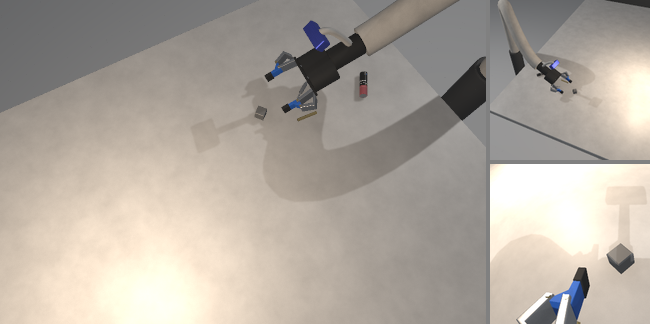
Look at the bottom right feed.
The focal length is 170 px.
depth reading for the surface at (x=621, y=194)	28 centimeters
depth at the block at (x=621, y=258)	18 centimeters
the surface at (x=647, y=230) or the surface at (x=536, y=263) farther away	the surface at (x=536, y=263)
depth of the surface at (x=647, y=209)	24 centimeters
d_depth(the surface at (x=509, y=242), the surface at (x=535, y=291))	8 centimeters
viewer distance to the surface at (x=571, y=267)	22 centimeters
